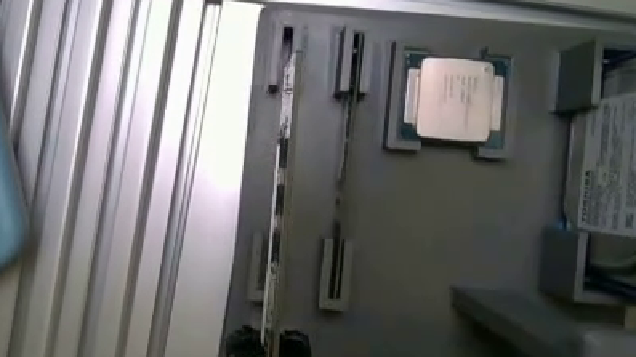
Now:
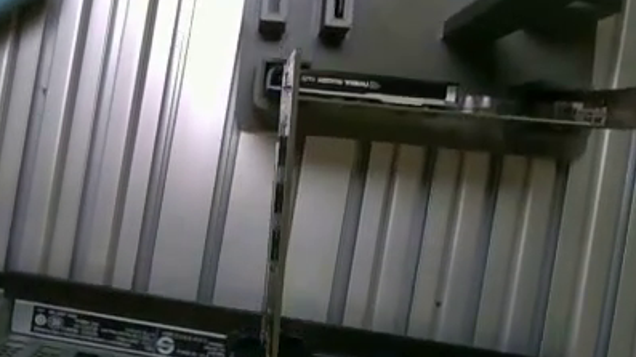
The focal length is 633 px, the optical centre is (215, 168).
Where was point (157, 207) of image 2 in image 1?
out of view
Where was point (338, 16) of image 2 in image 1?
[334, 298]
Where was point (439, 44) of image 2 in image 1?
[448, 310]
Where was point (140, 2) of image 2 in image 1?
[121, 256]
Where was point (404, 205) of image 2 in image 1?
out of view
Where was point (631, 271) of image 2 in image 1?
out of view
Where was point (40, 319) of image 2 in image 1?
out of view
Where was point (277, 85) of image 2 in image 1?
out of view
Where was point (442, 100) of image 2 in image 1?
out of view
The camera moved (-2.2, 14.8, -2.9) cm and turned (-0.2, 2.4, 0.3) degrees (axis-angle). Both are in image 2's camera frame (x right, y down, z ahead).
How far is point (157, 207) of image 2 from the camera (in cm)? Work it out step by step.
Match in image 1: out of view, so can't triangulate
Depth ~ 37.6 cm
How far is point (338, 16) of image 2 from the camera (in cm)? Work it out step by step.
Match in image 1: (334, 298)
Lens distortion: small
With the camera's turn undone = (334, 298) rotated by (0.2, -2.4, -0.3) degrees = (307, 294)
Parallax in y = 294 - 16 = 278 px
Pixels from centre = 294 - 168 = 126 px
Depth = (focal length * move down - pixels from centre * move ahead) / parallax = (633 * 14.8 - 126 * (-2.9)) / 278 = (9368.4 - (-365.4)) / 278 = 9733.8 / 278 = 35.0 cm
